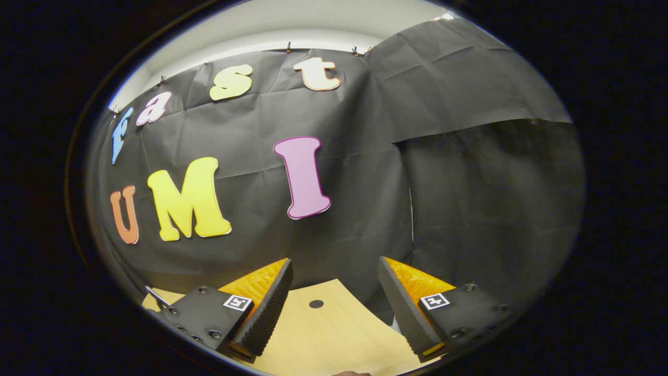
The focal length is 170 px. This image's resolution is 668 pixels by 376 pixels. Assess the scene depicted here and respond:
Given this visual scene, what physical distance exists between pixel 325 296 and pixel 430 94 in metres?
0.982

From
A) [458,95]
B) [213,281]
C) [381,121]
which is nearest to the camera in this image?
[458,95]

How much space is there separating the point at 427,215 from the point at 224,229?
2.663 ft

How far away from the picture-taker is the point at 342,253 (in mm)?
659

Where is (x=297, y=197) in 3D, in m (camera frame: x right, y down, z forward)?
(-0.129, 0.021, 0.573)

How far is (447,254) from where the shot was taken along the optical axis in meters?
0.558

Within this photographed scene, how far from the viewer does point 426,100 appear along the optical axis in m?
0.480

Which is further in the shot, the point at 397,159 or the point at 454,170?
the point at 397,159

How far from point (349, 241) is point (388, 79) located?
0.860 metres

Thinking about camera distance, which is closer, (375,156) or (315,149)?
(315,149)

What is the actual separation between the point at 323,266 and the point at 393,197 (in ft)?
1.474

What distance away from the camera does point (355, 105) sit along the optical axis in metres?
0.654

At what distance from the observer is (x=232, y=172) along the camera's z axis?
20.23 inches

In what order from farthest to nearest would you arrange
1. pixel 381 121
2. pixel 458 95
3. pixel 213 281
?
pixel 381 121, pixel 213 281, pixel 458 95

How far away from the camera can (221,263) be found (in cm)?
48.4

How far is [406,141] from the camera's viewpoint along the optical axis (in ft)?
2.167

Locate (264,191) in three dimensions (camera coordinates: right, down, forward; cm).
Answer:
(-24.4, -0.3, 54.7)

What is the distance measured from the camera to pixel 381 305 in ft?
2.240

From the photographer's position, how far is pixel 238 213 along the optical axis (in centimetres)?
51.8

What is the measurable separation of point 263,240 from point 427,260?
2.405 ft

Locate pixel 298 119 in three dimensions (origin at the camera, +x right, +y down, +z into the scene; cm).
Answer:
(-14.5, -32.5, 59.5)

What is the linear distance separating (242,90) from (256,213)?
24.31 inches

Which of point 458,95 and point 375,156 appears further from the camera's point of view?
point 375,156
